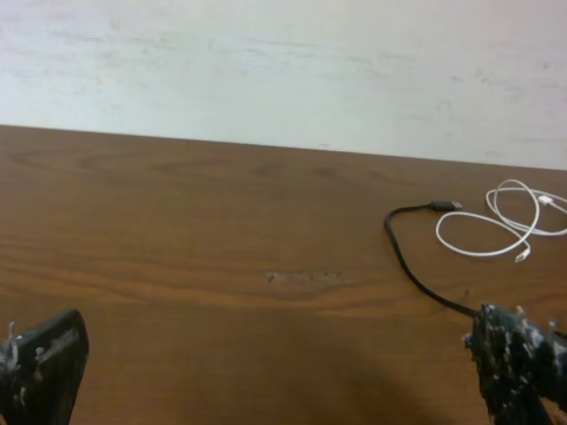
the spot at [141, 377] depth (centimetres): 26.2
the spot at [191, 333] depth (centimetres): 29.8
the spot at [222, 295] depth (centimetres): 33.5
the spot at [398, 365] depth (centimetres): 29.4
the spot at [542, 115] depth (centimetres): 60.8
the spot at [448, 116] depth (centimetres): 60.5
